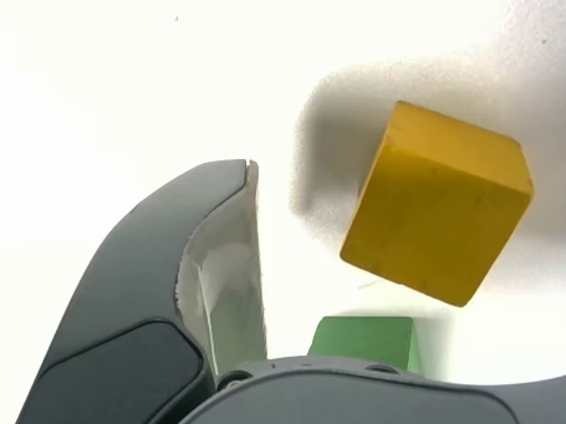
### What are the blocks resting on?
A white surface

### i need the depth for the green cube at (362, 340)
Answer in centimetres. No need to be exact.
About 20 cm

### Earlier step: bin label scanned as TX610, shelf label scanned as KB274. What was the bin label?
TX610

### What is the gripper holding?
Nothing that can be seen

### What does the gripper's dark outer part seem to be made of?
It seems to be made of grey plastic.

